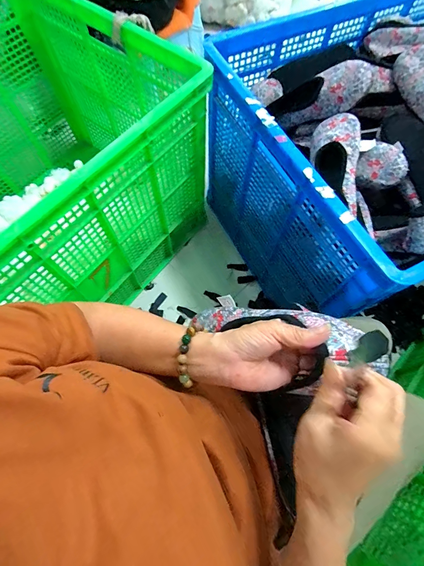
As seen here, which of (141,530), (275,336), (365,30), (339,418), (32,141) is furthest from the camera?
(32,141)

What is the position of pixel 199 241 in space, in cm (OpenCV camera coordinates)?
(-4.4, -14.7, 104.3)

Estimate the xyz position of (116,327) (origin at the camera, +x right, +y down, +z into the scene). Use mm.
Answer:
(-108, 50, 334)

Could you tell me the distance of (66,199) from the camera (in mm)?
499

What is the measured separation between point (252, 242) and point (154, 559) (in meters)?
0.802

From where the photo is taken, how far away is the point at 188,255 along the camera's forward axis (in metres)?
1.041

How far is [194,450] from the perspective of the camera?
244 mm

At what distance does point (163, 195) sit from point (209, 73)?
28.5cm

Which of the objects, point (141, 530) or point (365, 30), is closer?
point (141, 530)

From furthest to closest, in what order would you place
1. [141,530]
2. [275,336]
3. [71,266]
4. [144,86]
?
[144,86] > [71,266] > [275,336] > [141,530]

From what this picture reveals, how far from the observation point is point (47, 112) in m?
1.079

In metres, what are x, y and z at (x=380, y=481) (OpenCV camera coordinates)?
(0.251, 0.295, 0.438)

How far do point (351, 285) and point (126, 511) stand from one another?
1.689 feet

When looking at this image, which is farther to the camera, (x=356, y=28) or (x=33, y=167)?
(x=33, y=167)

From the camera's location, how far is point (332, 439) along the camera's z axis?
21.7cm

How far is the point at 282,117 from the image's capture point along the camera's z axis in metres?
0.713

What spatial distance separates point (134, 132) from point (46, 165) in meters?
0.769

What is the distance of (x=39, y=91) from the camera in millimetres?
993

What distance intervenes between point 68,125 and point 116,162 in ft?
2.730

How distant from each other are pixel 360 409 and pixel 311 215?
0.447 metres

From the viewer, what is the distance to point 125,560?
0.593ft

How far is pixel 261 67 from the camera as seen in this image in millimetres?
779
